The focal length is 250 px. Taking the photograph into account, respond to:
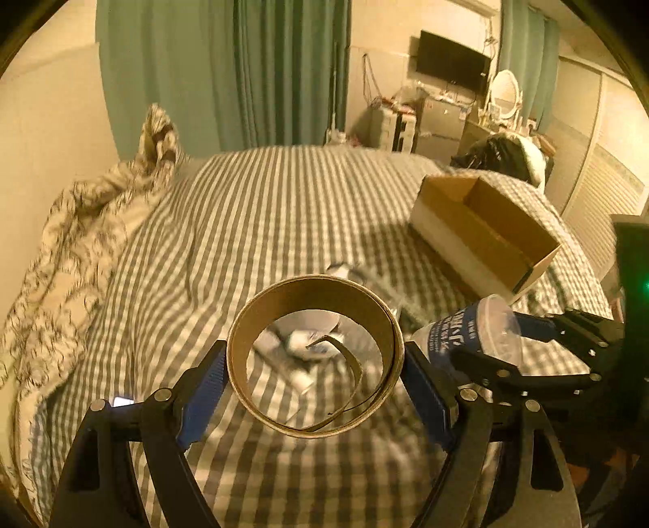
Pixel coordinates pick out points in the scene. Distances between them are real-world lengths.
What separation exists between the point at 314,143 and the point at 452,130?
1.23m

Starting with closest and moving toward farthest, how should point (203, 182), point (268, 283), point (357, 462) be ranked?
point (357, 462) → point (268, 283) → point (203, 182)

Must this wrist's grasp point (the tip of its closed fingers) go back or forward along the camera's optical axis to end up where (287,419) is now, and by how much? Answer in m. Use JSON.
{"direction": "forward", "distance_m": 0.065}

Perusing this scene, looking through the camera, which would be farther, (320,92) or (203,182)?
(320,92)

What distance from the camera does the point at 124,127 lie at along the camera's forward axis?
543 millimetres

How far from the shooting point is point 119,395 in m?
0.22

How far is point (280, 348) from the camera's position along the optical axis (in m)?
0.27

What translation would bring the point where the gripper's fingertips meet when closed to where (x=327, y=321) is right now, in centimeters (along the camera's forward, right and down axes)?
(15.7, 1.5, 1.5)

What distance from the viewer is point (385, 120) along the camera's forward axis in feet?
4.89

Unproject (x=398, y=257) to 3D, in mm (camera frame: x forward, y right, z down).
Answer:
(378, 131, -32)

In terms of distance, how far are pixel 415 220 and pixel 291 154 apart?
39.6 centimetres

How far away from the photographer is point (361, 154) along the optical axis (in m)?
0.61

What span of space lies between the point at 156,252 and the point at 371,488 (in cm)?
41.0

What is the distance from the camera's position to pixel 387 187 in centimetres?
49.9

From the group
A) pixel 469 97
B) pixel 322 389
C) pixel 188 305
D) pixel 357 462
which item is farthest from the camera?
pixel 469 97

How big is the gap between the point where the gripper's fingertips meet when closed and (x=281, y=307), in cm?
2.7

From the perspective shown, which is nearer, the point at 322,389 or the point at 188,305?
the point at 322,389

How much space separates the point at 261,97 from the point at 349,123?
81.4 centimetres

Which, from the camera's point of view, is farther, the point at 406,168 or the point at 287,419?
the point at 406,168

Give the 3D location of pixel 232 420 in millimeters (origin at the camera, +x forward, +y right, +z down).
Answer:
(166, -65, 111)

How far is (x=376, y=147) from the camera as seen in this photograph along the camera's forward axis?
1.70 meters

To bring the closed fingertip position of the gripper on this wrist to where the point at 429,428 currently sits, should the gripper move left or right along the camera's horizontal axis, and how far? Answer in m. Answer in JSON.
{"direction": "right", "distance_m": 0.041}

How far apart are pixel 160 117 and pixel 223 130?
51.58 inches

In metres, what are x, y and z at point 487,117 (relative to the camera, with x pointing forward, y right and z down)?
(1.473, 1.539, -1.425)

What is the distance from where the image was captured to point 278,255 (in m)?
0.39

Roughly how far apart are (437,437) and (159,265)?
38.9 cm

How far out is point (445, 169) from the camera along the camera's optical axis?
612 millimetres
